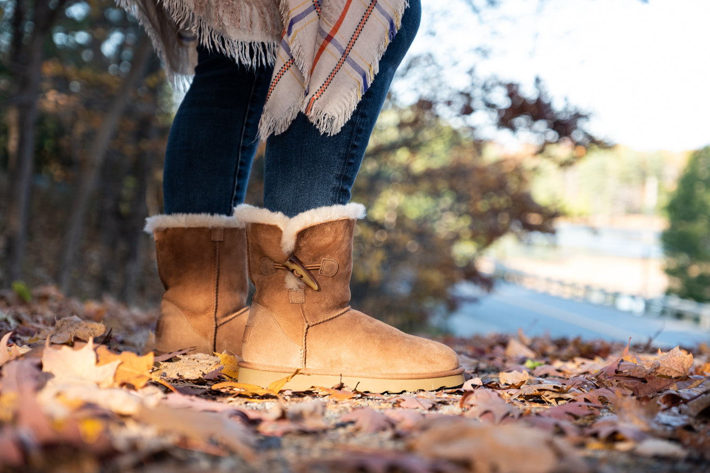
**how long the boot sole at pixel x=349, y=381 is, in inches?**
10.6

